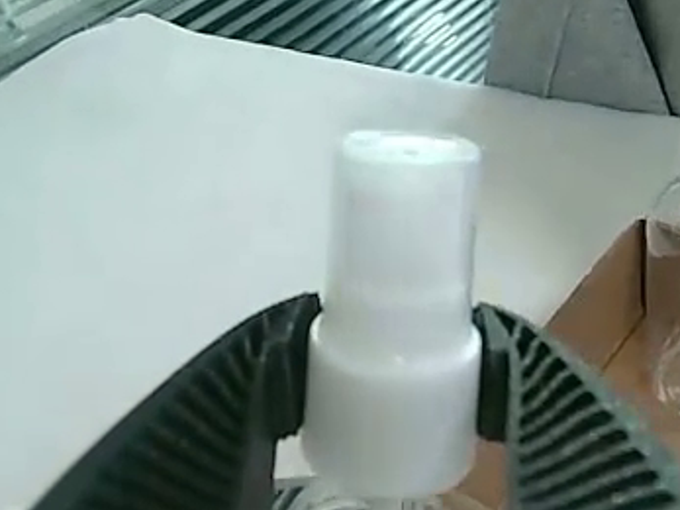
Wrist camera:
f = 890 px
[request] Estimate how far from the lens point (x=373, y=201) is. I need it in centimetres. Roughly is fine.
[reply] around 12 cm
[request] Estimate how far from the lens point (x=255, y=338) is. I need it in centimetres. Roughly is fine.
[reply] around 12 cm
[request] Estimate how far from the lens point (x=622, y=338) is. I need it in centimetres. Roughly is fine.
[reply] around 37 cm
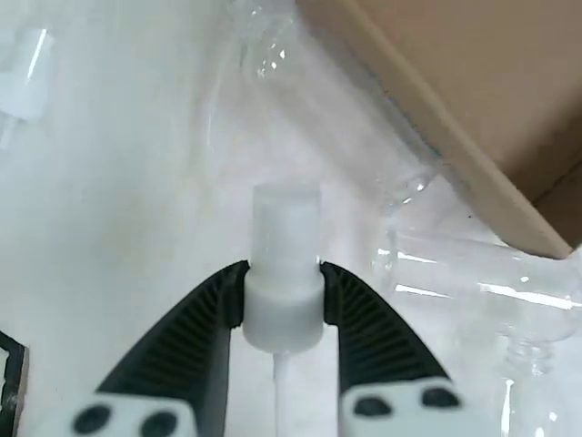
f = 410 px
[request] Estimate how far from the lens point (x=281, y=160) is. I need it in centimetres. Roughly is fine.
[reply] around 22 cm
[request] Estimate how far from the lens point (x=362, y=143) is. I need it in centimetres. Roughly is fine.
[reply] around 22 cm
[request] Estimate how far from the lens point (x=398, y=167) is. I need it in centimetres. Roughly is fine.
[reply] around 22 cm
